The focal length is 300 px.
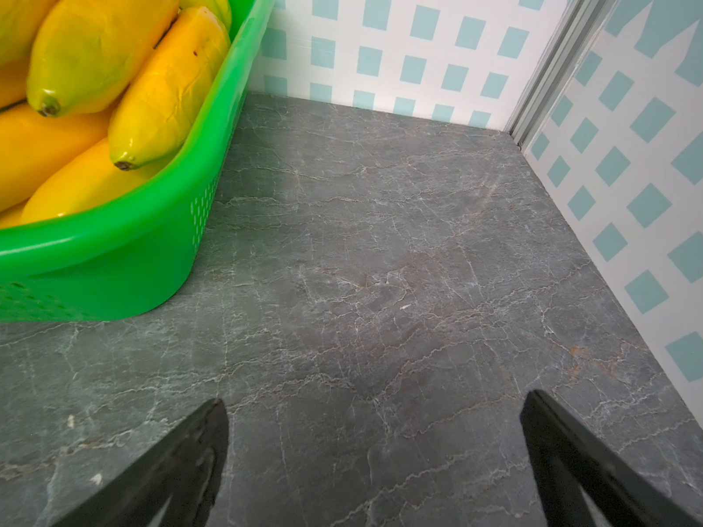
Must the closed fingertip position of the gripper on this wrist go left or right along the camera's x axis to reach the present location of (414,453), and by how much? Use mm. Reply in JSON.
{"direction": "right", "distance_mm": 27}

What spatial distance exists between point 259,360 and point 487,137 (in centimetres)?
39.8

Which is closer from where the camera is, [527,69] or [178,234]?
[178,234]

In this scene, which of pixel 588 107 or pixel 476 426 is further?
pixel 588 107

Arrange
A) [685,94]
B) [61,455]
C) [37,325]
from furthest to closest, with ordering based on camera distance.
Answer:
[685,94] → [37,325] → [61,455]

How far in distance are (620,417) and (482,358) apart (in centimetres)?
9.5

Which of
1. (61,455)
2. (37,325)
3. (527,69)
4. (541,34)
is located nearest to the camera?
(61,455)

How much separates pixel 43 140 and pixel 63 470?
0.148 m

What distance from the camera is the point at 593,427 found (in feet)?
0.592

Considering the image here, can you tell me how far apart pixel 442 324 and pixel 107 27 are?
243 millimetres

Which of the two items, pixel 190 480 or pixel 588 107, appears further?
pixel 588 107

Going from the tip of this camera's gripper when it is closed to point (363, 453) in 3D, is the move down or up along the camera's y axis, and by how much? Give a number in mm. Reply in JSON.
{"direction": "down", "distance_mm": 45}

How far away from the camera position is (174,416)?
0.159 m

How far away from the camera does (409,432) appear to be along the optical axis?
16.7cm

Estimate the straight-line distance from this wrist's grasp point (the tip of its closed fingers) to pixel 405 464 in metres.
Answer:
0.083

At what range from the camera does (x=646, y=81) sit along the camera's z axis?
0.903ft

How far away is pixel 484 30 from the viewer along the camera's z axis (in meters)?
0.364

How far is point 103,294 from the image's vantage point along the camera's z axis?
149 millimetres

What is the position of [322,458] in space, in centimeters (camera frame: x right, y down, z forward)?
(-1.4, 9.3, 15.5)

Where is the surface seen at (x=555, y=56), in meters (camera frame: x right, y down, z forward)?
(0.273, -0.257, 0.368)

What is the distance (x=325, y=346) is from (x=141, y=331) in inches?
4.21

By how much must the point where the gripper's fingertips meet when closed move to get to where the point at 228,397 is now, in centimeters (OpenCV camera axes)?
(-7.3, 1.9, 7.1)

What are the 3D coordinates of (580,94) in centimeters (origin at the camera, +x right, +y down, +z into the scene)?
(29.3, -20.1, 35.2)

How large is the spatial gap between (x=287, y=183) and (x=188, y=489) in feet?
0.761

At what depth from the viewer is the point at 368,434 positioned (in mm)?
164

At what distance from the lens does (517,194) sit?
12.85 inches

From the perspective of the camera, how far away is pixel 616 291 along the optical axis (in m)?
0.300
